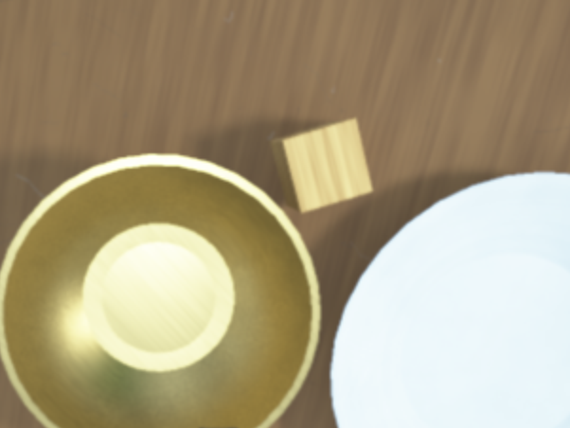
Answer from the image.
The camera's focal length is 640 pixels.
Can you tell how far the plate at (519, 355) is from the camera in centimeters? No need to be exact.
32
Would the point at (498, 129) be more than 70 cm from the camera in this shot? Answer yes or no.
No
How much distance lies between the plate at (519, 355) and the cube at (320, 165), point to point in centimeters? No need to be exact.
14
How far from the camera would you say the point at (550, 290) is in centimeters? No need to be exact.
31
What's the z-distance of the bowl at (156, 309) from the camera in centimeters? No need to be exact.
28
